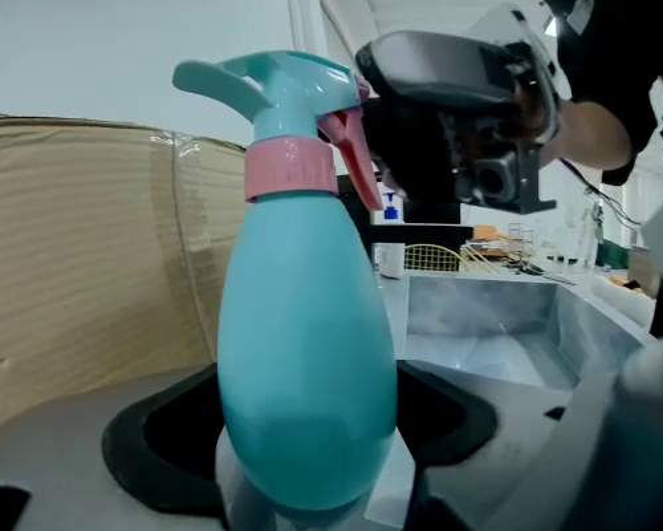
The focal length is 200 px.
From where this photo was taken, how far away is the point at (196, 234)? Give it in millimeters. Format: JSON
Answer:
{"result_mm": 139}
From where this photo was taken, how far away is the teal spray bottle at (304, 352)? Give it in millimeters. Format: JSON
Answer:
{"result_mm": 63}
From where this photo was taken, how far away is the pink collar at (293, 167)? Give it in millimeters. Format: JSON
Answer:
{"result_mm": 72}
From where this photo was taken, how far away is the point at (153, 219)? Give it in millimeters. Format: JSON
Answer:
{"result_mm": 104}
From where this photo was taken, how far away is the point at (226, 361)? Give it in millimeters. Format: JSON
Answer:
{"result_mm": 68}
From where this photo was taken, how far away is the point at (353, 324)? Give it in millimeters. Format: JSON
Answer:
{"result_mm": 70}
